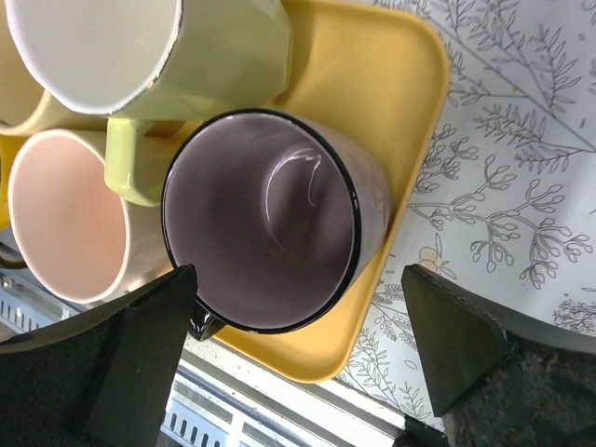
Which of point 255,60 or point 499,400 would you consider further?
point 255,60

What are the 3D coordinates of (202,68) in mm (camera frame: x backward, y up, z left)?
(-133, 58, 36)

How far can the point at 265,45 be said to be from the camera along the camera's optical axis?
6.48 inches

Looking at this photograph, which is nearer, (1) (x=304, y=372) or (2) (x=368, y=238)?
(2) (x=368, y=238)

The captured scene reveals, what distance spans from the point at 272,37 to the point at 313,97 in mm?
49

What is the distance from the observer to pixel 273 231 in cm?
21.5

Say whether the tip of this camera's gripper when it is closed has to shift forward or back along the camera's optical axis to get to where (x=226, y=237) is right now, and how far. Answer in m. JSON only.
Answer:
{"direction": "forward", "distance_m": 0.032}

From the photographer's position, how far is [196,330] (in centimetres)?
17.7

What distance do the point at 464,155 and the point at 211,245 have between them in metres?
0.136

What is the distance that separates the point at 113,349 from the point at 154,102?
87 millimetres

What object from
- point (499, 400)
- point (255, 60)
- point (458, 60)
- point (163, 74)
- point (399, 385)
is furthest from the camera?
point (399, 385)

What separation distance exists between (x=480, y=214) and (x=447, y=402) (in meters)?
0.115

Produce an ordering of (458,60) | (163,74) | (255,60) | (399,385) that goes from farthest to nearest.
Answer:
(399,385), (458,60), (255,60), (163,74)

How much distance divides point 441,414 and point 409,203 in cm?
11.8

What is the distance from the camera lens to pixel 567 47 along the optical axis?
16.4cm

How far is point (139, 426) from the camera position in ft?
0.321

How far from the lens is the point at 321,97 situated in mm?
209

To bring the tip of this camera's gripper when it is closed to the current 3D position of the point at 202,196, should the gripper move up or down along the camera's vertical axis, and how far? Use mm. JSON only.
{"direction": "up", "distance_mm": 33}

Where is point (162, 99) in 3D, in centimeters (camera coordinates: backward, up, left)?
(-13.1, 4.6, 5.0)

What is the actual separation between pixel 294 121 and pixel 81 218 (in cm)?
16.3

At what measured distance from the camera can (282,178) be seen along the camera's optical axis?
207 mm

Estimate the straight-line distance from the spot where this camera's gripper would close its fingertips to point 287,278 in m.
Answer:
0.042

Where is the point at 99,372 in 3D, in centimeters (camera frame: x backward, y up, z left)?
(-7.9, -3.2, 4.4)

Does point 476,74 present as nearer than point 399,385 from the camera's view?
Yes

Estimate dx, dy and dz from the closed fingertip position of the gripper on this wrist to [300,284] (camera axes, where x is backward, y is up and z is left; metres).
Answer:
(-0.036, -0.010, 0.000)

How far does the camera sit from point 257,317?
0.509 feet

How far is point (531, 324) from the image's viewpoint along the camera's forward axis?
3.34 inches
